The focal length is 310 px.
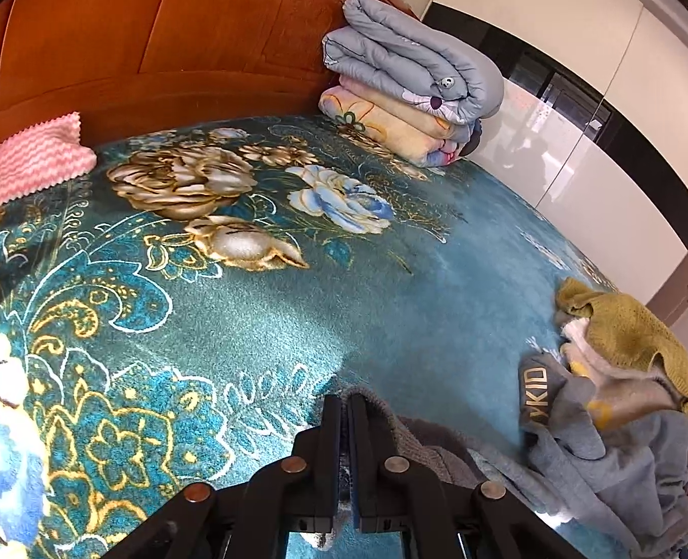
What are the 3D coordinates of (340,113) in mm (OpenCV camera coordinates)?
(-8, -505, 844)

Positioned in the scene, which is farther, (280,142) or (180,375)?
(280,142)

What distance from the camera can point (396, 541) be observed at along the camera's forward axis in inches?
5.45

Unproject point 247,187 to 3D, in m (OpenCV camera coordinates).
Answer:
(-0.131, -0.130, 0.402)

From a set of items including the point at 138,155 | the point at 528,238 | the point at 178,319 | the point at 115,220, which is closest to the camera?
the point at 178,319

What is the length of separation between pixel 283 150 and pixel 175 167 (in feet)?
0.73

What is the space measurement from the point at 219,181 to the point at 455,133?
2.467ft

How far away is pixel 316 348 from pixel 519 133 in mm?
1747

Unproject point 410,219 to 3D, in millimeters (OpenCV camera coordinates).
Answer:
(115, -104, 522)

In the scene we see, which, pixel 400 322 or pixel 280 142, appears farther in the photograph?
pixel 280 142

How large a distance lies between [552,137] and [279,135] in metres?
1.54

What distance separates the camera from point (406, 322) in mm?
308

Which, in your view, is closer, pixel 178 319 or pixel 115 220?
pixel 178 319

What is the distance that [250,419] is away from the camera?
172 millimetres

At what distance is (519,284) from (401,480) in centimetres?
55.4

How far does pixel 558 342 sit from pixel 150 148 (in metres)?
0.74

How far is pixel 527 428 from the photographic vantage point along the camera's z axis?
0.819 feet

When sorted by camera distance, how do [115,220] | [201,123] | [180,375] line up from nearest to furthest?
[180,375]
[115,220]
[201,123]

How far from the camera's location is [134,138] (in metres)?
0.41

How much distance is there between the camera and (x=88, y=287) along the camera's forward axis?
7.45 inches

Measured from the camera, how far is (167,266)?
246mm

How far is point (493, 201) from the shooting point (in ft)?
3.08

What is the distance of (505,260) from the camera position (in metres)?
0.58
